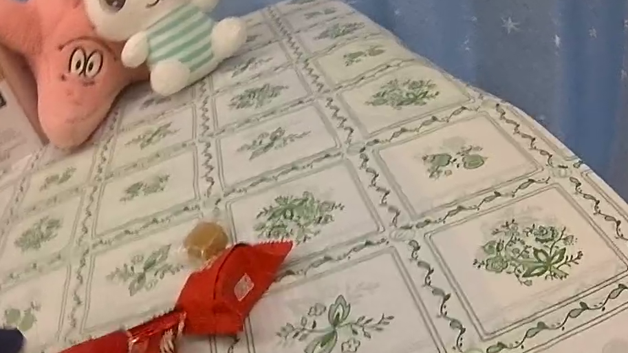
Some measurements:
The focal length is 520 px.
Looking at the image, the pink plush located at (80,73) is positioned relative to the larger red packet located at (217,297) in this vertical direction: up.
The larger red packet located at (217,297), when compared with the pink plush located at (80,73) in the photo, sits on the right.
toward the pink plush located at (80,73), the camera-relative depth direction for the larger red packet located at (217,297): farther
